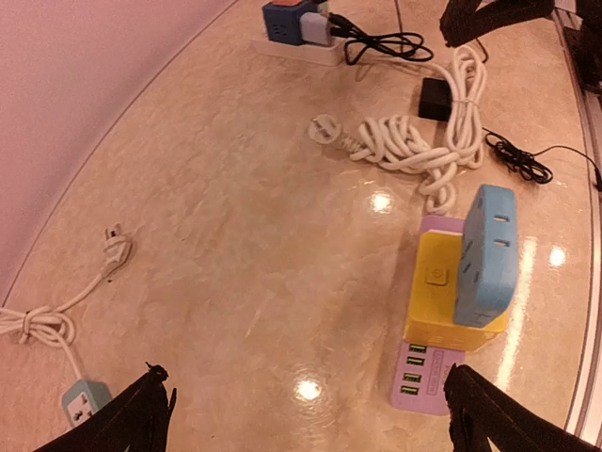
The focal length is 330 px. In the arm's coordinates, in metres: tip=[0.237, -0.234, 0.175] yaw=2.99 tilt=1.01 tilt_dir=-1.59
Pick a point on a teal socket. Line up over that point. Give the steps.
Teal socket: at (80, 406)
Going straight down, the gripper lands at: (350, 398)
Offset right in the image ≈ -0.259 m
Offset up in the image ≈ -0.028 m
Image right, in the arm's axes = (cos(yaw), sin(yaw)) = (cos(2.99), sin(2.99)) = (-0.989, 0.151)
Image up, in the arm's axes = (-sin(yaw), cos(yaw)) = (-0.151, -0.989)
Move = offset right × image right + offset up × image up = -0.259 × (-0.989, 0.151) + (-0.028) × (-0.151, -0.989) = (0.260, -0.011) m
New position = tip + move = (0.237, -0.234) + (0.260, -0.011) = (0.497, -0.245) m
Length of the move = √(0.260² + (-0.011)²) = 0.260 m
Already lined up (within 0.02 m)? 0.260 ≥ 0.02, so no
